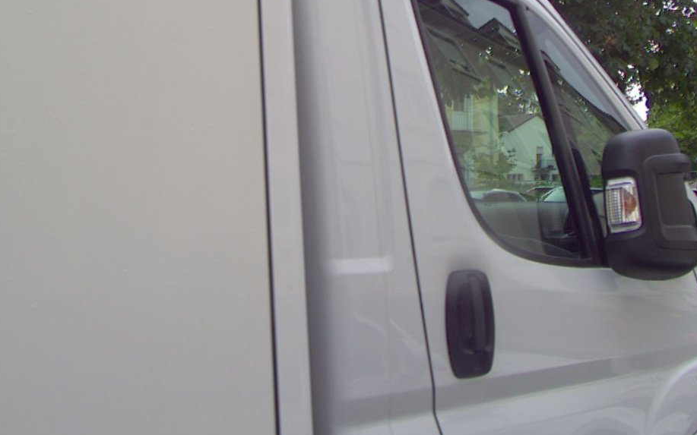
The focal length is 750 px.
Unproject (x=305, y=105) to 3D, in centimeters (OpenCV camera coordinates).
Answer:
(-8, -21, 142)

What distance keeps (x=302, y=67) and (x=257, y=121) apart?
29 centimetres

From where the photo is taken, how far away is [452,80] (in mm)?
1651

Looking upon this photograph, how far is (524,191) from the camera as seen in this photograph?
214cm

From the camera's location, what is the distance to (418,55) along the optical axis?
1.68 metres

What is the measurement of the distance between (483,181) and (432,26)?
39 centimetres

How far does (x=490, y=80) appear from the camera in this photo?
1707mm

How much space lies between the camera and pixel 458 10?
5.80 ft

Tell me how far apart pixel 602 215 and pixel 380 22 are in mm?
750

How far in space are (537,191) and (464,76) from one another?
0.48m

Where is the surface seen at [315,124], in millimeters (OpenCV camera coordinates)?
(-62, -168, 1400)

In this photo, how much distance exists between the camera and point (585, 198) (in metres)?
1.87

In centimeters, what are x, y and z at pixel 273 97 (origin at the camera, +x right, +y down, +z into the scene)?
(-14, -22, 140)

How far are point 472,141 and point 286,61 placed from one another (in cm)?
47

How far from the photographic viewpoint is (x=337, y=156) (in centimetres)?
137

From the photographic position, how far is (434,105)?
171 centimetres

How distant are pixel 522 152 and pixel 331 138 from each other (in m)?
0.54

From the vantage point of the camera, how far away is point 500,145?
66.7 inches
